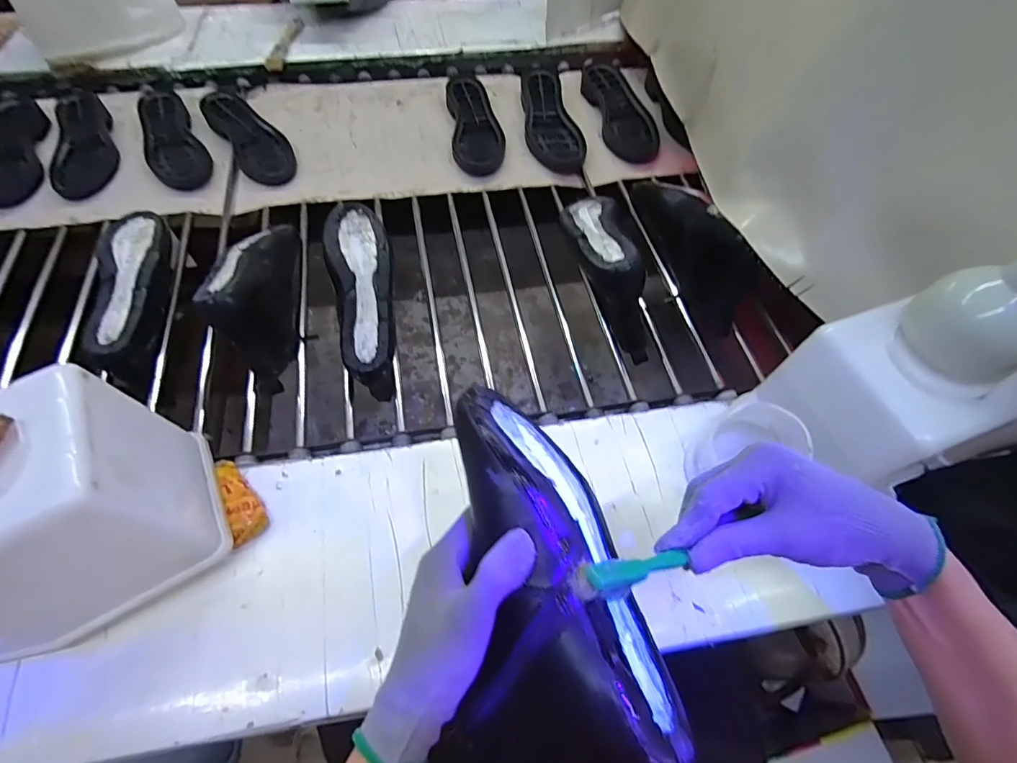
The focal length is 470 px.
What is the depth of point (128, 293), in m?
0.570
